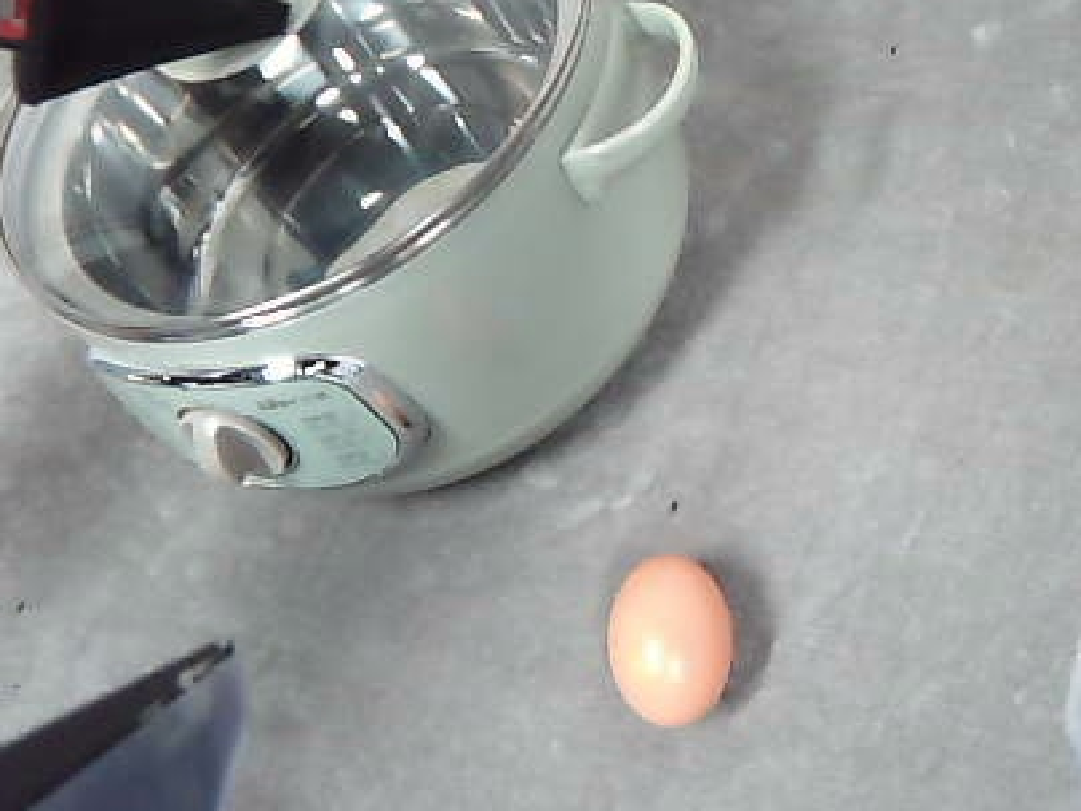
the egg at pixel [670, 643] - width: 44 mm
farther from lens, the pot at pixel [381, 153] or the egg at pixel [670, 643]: The pot
